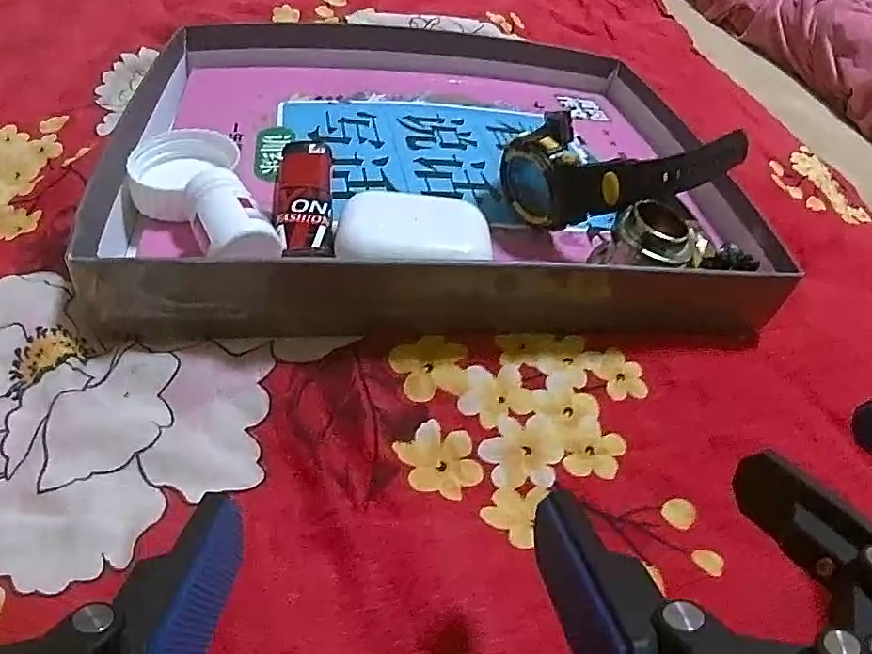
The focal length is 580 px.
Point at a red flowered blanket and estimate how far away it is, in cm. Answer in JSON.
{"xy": [352, 542], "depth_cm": 16.3}
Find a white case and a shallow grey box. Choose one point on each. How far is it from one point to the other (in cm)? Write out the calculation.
White case: pixel (415, 229), depth ≈ 21.0 cm
Shallow grey box: pixel (428, 295), depth ≈ 19.8 cm
Gap across the image ≈ 2.6 cm
Depth gap = 21.0 − 19.8 = 1.2 cm
Distance = √(gap across the image² + depth gap²) = √(2.6² + 1.2²) = 2.9 cm
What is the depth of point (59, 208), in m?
0.232
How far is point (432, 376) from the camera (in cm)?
20.6
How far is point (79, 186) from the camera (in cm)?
23.9
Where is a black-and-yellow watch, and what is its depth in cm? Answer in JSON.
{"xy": [588, 173], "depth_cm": 21.7}
